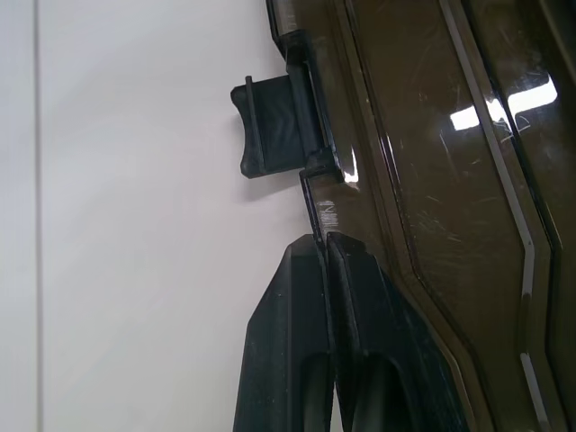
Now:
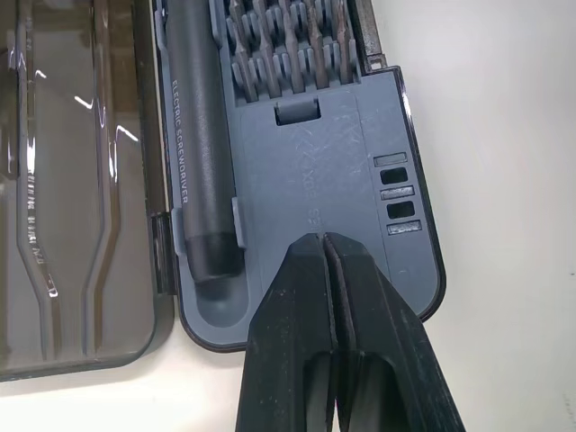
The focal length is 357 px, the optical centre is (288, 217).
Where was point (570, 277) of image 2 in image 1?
out of view
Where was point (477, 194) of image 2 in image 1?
out of view
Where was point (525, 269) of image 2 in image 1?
out of view
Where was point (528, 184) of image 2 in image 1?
out of view
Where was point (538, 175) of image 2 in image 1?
out of view
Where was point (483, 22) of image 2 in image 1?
out of view
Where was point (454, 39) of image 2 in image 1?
out of view
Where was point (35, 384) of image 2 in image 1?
out of view
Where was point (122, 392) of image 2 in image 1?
out of view
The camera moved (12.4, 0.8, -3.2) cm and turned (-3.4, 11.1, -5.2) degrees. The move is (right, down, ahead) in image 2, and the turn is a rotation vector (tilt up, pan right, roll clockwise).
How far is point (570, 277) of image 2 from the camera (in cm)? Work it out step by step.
Match in image 1: out of view, so can't triangulate
Depth ≈ 11.7 cm
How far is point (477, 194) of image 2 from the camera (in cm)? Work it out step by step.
Match in image 1: out of view, so can't triangulate
Depth ≈ 12.5 cm
